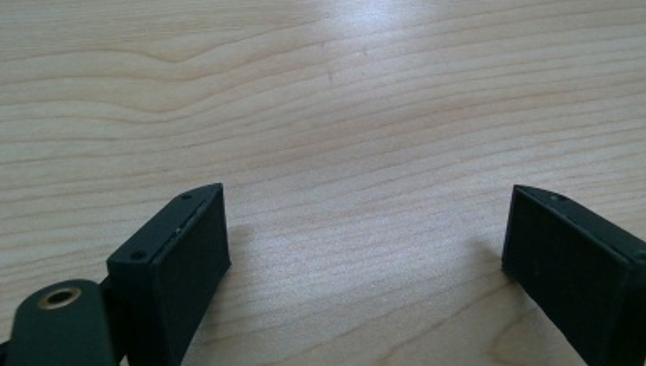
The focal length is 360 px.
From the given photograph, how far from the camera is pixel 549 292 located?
0.074 m

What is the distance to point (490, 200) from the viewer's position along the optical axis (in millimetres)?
110

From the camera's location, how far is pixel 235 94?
0.435 ft

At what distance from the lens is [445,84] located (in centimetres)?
13.3

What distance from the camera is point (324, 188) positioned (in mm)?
113

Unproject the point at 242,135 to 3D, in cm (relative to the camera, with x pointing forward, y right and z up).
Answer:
(12.4, -2.7, 1.6)

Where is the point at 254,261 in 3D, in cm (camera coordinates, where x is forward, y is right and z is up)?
(10.3, -1.9, -2.2)

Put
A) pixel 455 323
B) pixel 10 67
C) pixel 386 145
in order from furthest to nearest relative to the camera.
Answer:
pixel 10 67, pixel 386 145, pixel 455 323

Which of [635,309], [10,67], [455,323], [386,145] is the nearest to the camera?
[635,309]

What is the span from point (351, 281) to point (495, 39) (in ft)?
0.375

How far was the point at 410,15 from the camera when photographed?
15.2 cm

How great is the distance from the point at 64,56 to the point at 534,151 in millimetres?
178

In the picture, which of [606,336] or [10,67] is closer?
[606,336]

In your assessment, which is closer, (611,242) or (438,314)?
(611,242)

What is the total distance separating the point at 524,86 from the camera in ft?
0.433

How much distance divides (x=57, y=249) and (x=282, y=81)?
0.089m

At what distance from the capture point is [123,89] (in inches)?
5.32

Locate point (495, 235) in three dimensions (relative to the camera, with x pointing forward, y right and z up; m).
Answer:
(0.105, 0.051, -0.015)

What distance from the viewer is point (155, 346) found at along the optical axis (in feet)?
0.210

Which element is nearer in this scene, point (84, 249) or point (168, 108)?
point (84, 249)

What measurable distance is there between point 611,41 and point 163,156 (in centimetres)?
17.7

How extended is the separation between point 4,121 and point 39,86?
18 millimetres

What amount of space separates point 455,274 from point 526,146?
0.052 metres
